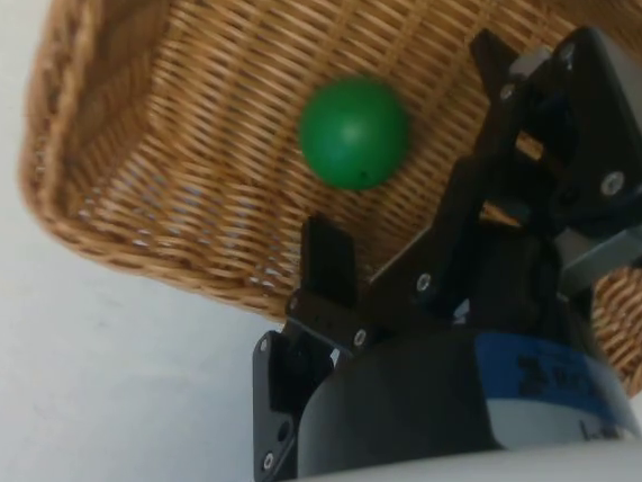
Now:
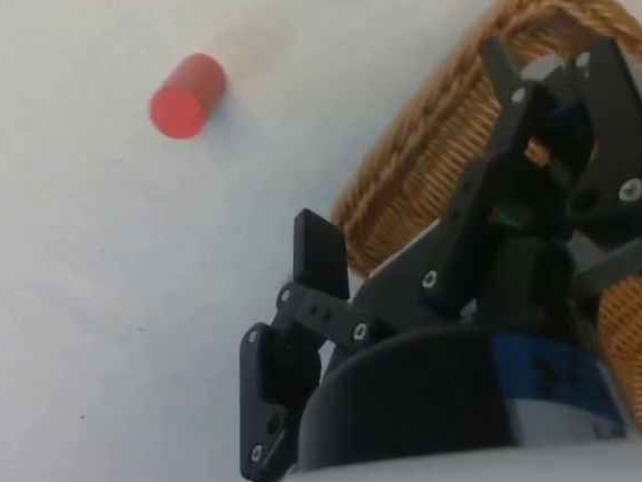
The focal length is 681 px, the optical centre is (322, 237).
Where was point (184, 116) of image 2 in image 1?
out of view
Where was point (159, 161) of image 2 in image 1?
out of view
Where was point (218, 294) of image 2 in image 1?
out of view
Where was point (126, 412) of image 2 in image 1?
out of view
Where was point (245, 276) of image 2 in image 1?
out of view
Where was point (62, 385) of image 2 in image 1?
out of view
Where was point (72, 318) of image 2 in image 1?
out of view
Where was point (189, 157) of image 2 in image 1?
out of view
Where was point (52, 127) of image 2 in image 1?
out of view
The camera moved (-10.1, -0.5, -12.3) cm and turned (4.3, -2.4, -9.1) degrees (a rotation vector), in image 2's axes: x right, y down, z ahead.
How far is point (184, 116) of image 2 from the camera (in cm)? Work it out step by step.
Match in image 1: out of view, so can't triangulate
Estimated depth ~ 35.5 cm
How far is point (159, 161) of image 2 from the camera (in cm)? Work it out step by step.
Match in image 1: out of view, so can't triangulate
Estimated depth ~ 43.5 cm
